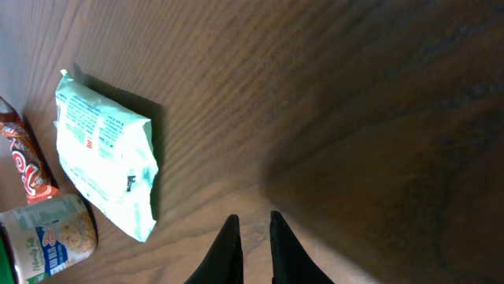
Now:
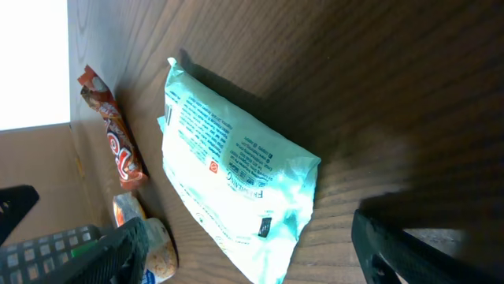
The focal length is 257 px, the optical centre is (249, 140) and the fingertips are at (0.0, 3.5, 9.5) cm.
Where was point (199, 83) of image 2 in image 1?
[85, 87]
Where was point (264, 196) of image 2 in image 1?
[124, 156]
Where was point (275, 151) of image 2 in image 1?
[124, 120]
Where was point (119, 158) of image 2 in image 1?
[25, 175]
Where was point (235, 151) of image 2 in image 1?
[102, 127]
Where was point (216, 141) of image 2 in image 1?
[90, 124]
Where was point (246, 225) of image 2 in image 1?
[117, 184]
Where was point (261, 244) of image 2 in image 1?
[130, 198]
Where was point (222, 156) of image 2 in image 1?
[94, 133]
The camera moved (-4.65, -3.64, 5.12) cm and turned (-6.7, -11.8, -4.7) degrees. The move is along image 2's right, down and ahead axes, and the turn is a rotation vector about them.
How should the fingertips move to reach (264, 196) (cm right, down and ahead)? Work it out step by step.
Same point in image 1: (124, 156)
Lens distortion: small
Without the rotation = (124, 156) rotated by (6.7, 11.8, 4.7) degrees = (184, 118)
Disparity in x = 184 − 264 = -80 px
Pixels from centre = 184 − 249 = -65 px
Depth = (focal length × move right − pixels from centre × move ahead) / disparity = (257 × (-4.65) − (-65) × 5.12) / (-80) = (-1195.05 − (-332.8)) / (-80) = -862.25 / (-80) = 10.8 cm
Right of the camera = (x − centre x) × depth / focal length = (264 − 249) × 10.8 / 257 = 0.6 cm
Down from the camera = (y − centre y) × depth / focal length = (196 − 140) × 10.8 / 257 = 2.4 cm
From the fingertips = (right, down, depth) − fingertips = (0.6, 2.4, 10.8) − (0.0, 3.5, 9.5) = (0.6, -1.1, 1.3) cm
Between the fingers? no
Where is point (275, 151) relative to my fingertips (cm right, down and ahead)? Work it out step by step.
Same point in image 1: (124, 120)
Lens distortion: small
Without the rotation = (124, 120) rotated by (6.7, 11.8, 4.7) degrees = (186, 84)
Disparity in x = 186 − 275 = -89 px
Pixels from centre = 186 − 249 = -63 px
Depth = (focal length × move right − pixels from centre × move ahead) / disparity = (257 × (-4.65) − (-63) × 5.12) / (-89) = (-1195.05 − (-322.56)) / (-89) = -872.49 / (-89) = 9.8 cm
Right of the camera = (x − centre x) × depth / focal length = (275 − 249) × 9.8 / 257 = 1.0 cm
Down from the camera = (y − centre y) × depth / focal length = (151 − 140) × 9.8 / 257 = 0.4 cm
From the fingertips = (right, down, depth) − fingertips = (1.0, 0.4, 9.8) − (0.0, 3.5, 9.5) = (1.0, -3.1, 0.3) cm
Between the fingers? no
